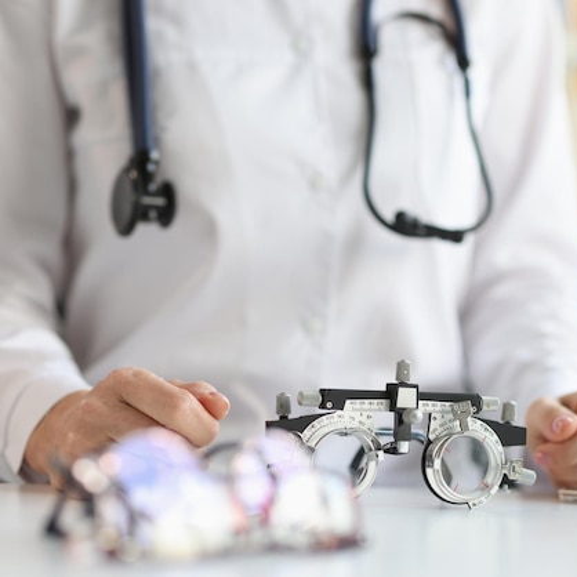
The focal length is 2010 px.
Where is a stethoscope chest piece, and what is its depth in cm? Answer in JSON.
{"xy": [141, 195], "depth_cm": 136.2}
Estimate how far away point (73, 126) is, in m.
1.48
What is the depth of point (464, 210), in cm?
153.4
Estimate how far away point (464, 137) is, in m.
1.54
